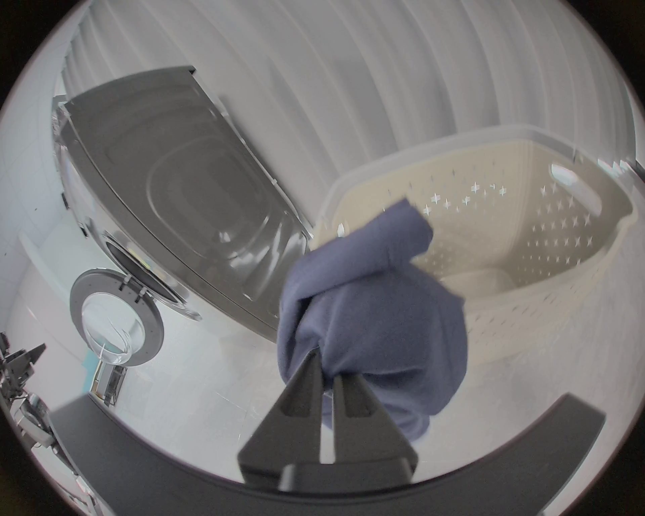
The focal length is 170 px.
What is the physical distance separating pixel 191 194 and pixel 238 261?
0.172 meters

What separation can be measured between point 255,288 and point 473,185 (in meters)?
0.494

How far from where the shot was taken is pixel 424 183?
26.7cm

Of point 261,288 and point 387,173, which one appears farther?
point 261,288

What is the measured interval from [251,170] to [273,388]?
660 mm

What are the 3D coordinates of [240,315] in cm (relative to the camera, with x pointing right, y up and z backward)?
(-17.3, -12.3, -33.4)

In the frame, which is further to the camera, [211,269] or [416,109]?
[416,109]

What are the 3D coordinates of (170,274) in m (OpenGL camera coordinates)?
(-0.258, -0.030, -0.236)

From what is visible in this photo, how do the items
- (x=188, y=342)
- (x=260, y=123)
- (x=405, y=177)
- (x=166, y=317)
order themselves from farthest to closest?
(x=166, y=317)
(x=188, y=342)
(x=260, y=123)
(x=405, y=177)

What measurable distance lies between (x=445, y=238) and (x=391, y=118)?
391 mm

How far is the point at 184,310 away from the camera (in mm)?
474

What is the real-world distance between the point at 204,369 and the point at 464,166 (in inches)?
46.08

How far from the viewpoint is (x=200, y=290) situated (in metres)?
0.274

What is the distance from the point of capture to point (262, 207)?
1.480ft

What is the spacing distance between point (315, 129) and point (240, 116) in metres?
0.281

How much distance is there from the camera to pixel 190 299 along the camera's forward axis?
30.6 centimetres

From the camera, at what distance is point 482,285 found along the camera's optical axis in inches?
13.76

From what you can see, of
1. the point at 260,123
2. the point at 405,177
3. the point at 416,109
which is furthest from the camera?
the point at 260,123

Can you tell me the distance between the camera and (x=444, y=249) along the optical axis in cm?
36.1

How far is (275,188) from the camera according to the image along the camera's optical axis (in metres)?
0.514

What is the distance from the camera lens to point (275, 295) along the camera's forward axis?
43.2cm

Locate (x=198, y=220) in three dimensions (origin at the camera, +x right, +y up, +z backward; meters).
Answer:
(-0.242, 0.072, -0.292)

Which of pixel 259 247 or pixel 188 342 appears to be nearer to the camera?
pixel 259 247
